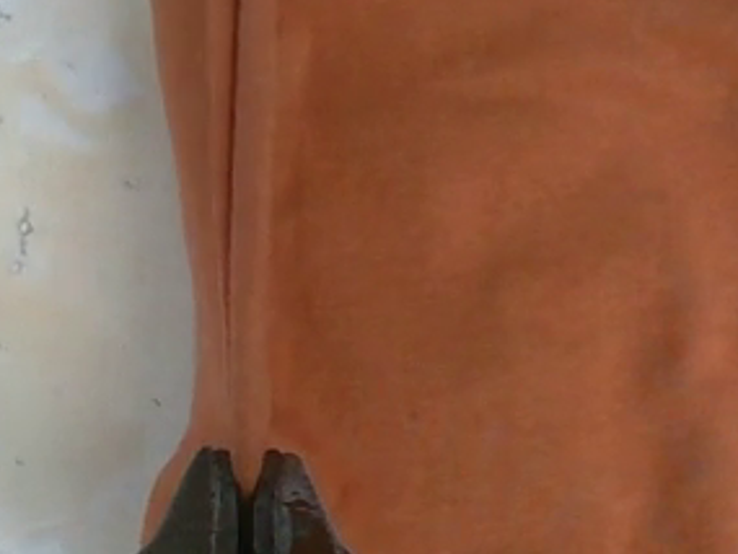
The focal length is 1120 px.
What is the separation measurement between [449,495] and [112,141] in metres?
0.086

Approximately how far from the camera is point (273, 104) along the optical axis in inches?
7.52

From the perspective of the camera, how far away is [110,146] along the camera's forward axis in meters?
0.197

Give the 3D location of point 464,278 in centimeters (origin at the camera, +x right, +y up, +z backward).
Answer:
(1.6, 0.0, -19.5)

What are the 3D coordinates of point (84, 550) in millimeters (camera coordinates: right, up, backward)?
(-51, -49, -195)

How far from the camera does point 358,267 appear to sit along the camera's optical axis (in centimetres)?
19.3

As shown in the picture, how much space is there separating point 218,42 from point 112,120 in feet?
0.091

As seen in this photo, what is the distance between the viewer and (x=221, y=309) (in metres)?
0.179

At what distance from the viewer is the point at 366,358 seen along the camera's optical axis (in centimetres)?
19.2

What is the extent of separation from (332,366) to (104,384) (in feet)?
0.136

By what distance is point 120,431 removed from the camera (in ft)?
0.644

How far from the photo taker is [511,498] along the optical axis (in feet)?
0.635

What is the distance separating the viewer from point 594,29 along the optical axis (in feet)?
0.652

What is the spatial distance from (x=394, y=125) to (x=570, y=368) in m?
0.051

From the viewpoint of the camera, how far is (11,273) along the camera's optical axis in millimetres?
195

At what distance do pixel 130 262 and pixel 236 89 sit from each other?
0.038 m

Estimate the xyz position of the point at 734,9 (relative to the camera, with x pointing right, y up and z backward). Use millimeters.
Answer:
(61, 45, -200)

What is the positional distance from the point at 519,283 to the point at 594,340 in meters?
0.016
